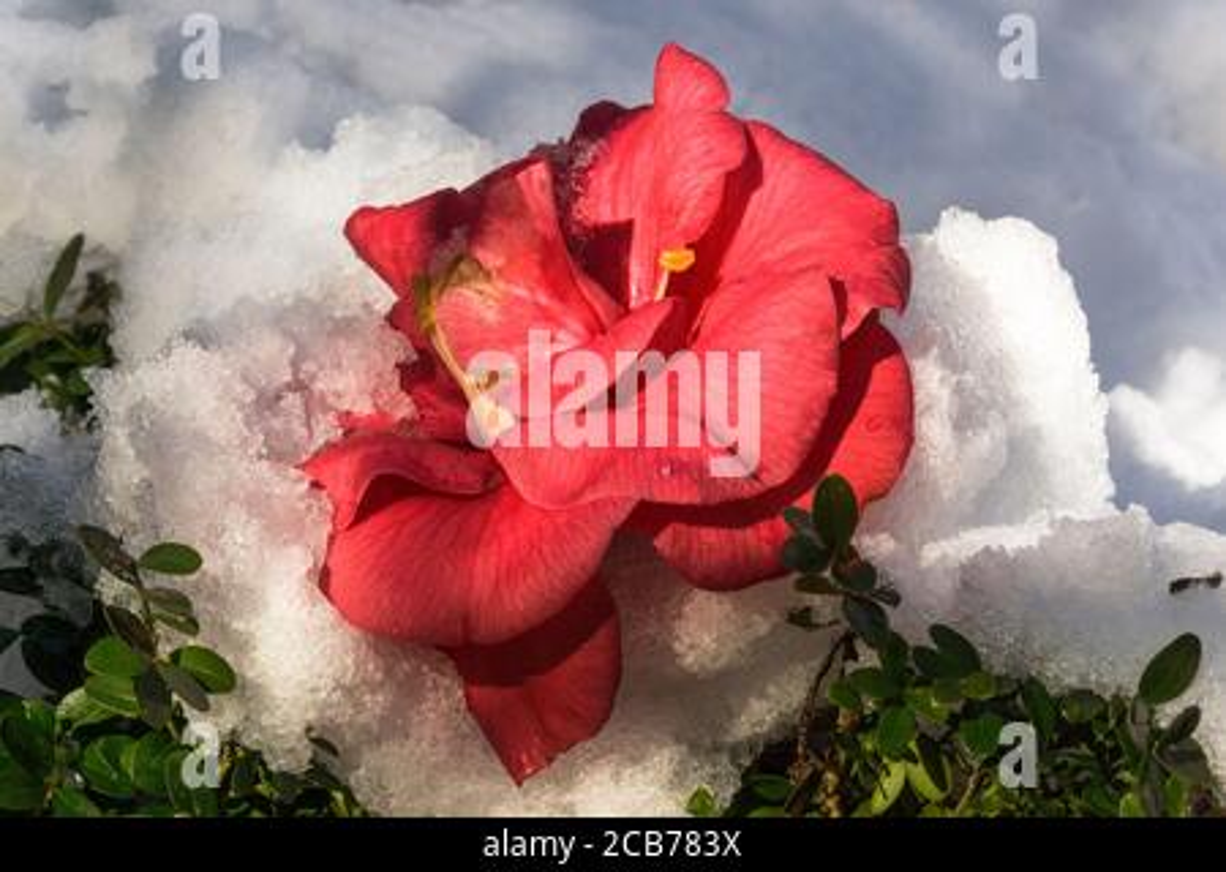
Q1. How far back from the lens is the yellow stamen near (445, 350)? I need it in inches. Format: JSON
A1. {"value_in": 15.6}

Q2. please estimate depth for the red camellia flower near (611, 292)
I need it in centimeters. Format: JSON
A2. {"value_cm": 41.0}

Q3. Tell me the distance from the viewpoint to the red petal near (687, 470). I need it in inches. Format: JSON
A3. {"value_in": 14.5}

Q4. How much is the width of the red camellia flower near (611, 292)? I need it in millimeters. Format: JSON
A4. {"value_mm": 97}

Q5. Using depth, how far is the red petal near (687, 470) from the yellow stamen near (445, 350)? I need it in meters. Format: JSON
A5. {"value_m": 0.050}

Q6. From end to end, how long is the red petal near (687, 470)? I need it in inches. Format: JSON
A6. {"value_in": 2.0}

